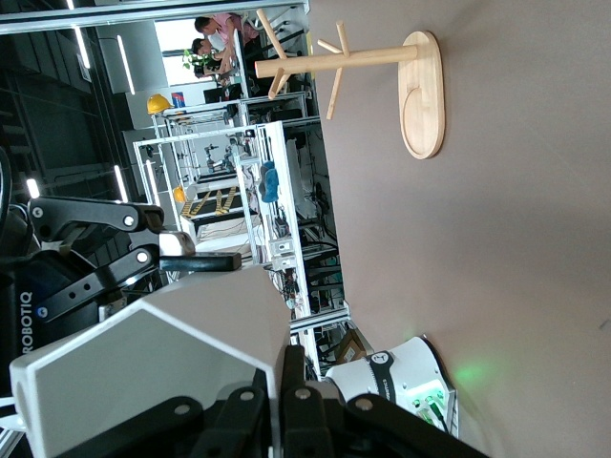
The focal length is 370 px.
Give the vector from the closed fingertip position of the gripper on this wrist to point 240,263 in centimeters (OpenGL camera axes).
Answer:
(-2.9, 4.0, -5.3)

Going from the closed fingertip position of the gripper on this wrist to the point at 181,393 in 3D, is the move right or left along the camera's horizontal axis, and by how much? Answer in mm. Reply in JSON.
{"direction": "left", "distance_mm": 48}

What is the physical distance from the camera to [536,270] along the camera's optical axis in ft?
1.629

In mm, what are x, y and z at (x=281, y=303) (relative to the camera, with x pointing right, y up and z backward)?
(-13, -36, -181)

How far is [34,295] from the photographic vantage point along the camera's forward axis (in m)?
0.224

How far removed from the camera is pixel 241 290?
0.166m

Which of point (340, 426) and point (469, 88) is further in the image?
point (469, 88)

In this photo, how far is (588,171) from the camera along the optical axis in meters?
0.394

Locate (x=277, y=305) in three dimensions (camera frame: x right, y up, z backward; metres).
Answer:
(-0.014, -0.036, -0.175)

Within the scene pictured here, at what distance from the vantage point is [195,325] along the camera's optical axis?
0.442 feet

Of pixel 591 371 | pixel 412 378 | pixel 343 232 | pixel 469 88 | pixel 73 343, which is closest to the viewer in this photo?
pixel 73 343

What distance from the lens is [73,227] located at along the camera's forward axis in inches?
9.44

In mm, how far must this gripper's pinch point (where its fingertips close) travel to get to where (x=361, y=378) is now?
724

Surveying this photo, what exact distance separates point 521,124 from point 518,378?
0.387 meters

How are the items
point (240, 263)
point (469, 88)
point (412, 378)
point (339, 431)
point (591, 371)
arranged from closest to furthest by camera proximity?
point (339, 431), point (240, 263), point (591, 371), point (469, 88), point (412, 378)

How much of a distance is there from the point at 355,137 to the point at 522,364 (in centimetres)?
73.4

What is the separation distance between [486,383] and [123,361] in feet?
2.265

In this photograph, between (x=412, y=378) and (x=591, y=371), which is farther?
(x=412, y=378)

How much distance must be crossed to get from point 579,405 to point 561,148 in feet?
1.082

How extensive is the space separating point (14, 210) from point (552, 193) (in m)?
0.534

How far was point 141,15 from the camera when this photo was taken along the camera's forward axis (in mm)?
1183

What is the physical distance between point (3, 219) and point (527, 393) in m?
0.677

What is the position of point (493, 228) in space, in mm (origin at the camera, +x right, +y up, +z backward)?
(286, 3, -567)

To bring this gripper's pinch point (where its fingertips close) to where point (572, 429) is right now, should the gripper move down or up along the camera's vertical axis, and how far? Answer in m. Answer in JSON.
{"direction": "down", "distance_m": 0.207}

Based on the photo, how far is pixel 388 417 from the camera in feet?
0.340

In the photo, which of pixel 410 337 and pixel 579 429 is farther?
pixel 410 337

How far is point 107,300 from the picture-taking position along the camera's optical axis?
0.229 metres
